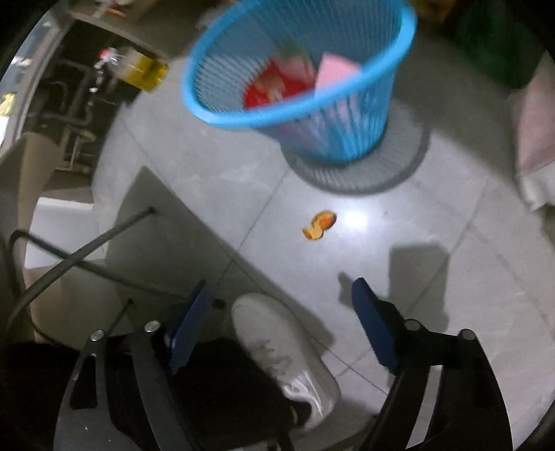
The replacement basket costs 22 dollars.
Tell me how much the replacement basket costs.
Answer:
22 dollars.
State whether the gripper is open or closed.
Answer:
It's open.
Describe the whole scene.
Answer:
A blue basket with a few blurry red and pink items in it stands on a grey tiled floor. A small orange scrap lies on the tiles in front of it, and a white shoe is near the bottom of the view. Dark gripper fingers reach in from the bottom edge.
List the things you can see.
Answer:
A blue basket holding red and pink items, a small orange scrap, a white shoe, a blurry yellow object, dark gripper fingers and a grey tiled floor.
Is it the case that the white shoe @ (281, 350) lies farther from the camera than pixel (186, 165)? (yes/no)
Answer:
No.
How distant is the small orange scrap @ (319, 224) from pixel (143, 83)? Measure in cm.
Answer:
101 centimetres.
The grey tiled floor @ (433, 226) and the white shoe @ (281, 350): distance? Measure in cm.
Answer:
30 centimetres.
